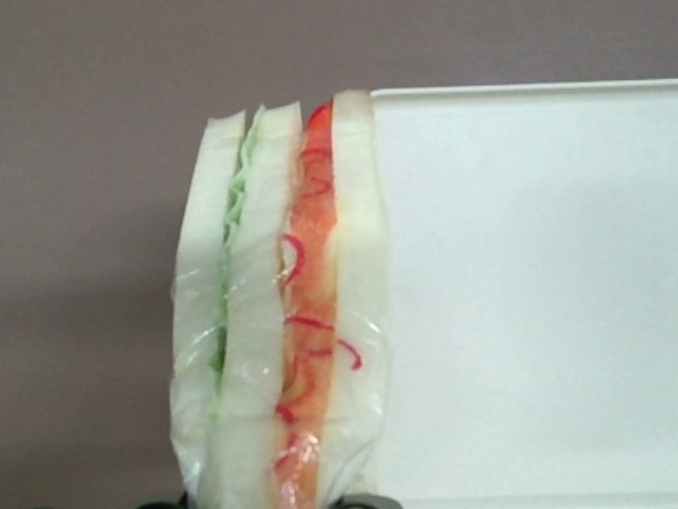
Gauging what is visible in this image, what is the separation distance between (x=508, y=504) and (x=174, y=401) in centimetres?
31.8

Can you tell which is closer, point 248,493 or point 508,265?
point 248,493

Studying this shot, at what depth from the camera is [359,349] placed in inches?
5.65

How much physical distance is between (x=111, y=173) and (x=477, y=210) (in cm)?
22.0

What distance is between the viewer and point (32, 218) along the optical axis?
0.390m

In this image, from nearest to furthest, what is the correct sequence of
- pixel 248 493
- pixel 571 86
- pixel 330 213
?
pixel 248 493
pixel 330 213
pixel 571 86

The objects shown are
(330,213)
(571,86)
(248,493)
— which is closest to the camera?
(248,493)

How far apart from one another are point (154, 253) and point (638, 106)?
298mm

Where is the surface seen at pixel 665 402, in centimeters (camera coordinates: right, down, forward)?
(19.7, 8.9, 39.4)

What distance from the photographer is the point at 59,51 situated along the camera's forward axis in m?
0.382

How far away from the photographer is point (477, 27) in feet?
1.241

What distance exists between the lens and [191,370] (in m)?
0.143

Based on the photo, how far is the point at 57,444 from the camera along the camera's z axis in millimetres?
400

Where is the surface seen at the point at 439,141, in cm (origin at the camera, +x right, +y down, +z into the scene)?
(5.9, -6.6, 38.2)

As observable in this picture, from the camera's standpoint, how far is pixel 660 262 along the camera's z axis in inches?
15.24

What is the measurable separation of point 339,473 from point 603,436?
1.044 feet

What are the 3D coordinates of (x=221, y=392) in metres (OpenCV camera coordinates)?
(-0.025, 0.029, 0.136)

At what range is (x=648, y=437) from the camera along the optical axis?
1.299ft

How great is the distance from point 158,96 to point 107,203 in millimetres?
71

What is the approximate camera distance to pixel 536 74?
1.245 ft

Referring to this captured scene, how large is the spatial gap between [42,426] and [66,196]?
144mm

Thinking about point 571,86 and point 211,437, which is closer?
point 211,437
